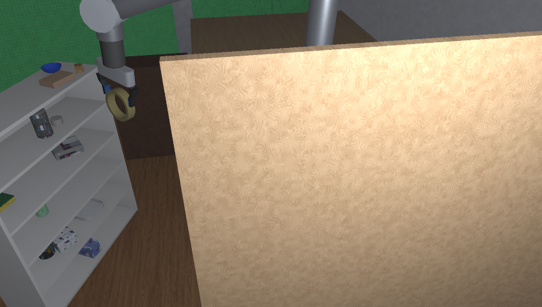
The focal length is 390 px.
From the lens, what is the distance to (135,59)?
2.608m

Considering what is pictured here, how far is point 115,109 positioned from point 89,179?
1.087 m

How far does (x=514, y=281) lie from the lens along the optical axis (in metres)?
1.097

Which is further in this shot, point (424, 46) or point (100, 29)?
point (100, 29)

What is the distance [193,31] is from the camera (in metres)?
2.326

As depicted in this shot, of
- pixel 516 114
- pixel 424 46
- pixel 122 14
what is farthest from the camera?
pixel 122 14

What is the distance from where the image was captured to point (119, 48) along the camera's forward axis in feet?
3.301

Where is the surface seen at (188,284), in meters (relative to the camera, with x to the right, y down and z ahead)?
(-0.419, 0.662, 1.997)

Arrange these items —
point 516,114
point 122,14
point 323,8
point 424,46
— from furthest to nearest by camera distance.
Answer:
point 122,14
point 323,8
point 516,114
point 424,46

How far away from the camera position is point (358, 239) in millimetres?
873

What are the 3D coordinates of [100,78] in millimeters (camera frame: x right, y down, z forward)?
(-474, -209, 1098)

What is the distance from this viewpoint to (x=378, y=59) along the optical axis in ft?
2.062

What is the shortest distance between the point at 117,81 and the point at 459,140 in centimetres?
84.0

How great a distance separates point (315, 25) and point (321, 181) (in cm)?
37.2

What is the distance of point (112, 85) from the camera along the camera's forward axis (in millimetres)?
2532

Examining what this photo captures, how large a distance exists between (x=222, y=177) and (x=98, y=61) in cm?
59.2

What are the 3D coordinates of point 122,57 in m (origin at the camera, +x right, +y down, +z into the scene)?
(-0.386, -0.250, 1.025)

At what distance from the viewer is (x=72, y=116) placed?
1.875 m

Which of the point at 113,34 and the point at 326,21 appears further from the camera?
the point at 113,34

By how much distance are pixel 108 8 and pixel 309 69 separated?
56.4 centimetres

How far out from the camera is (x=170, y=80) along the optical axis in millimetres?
586

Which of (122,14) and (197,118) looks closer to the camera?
(197,118)

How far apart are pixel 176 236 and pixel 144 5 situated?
5.235ft
